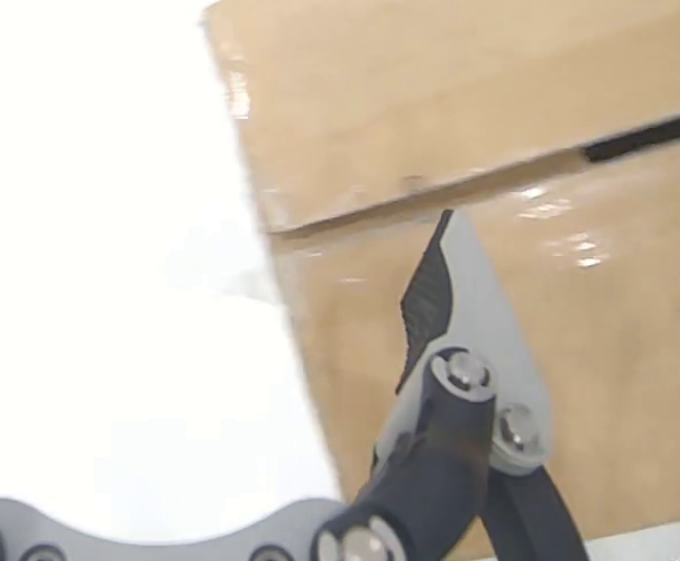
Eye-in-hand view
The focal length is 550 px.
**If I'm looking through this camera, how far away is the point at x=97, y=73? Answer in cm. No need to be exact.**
40

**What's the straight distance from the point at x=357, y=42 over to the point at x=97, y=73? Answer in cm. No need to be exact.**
28

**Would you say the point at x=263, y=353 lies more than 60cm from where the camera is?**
No.

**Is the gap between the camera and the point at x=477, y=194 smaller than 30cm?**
Yes.

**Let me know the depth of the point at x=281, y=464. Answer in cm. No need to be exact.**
39

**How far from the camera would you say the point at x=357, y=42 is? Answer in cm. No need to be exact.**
22

